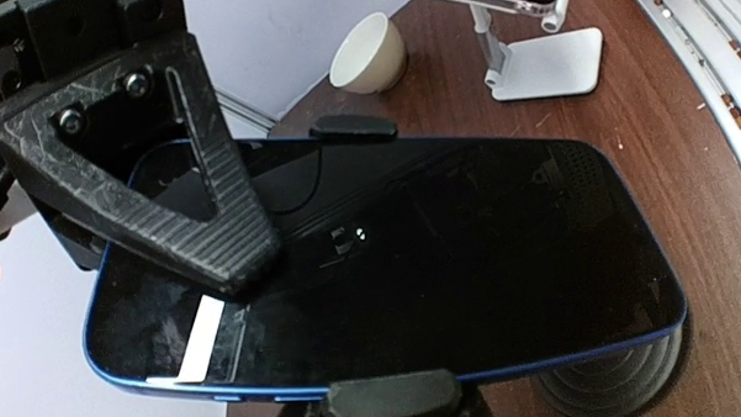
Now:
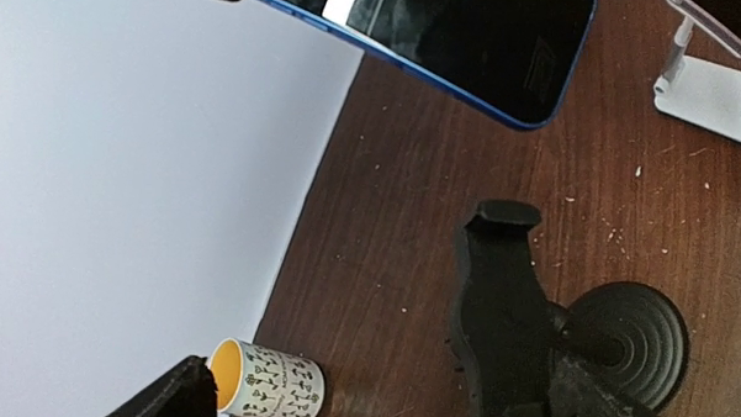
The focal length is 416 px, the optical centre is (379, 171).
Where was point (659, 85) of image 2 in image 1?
[489, 78]
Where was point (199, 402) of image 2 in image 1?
on the gripper
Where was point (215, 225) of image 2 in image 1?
hidden
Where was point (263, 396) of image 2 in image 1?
out of view
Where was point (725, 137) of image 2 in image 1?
[563, 96]
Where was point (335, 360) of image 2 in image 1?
out of view
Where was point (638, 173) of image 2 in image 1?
hidden
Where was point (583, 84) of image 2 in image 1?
[434, 108]
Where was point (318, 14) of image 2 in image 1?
moved
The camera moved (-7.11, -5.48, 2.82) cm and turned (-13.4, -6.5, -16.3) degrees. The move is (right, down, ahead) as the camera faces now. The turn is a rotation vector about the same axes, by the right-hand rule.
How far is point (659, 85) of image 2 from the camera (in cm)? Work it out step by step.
In image 1: (489, 78)
Lens distortion: too large to triangulate
Depth by eye: about 30.3 cm
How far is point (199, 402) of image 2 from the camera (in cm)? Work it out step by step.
In image 1: it moves with the camera, so can't triangulate
Depth by eye: about 8.5 cm
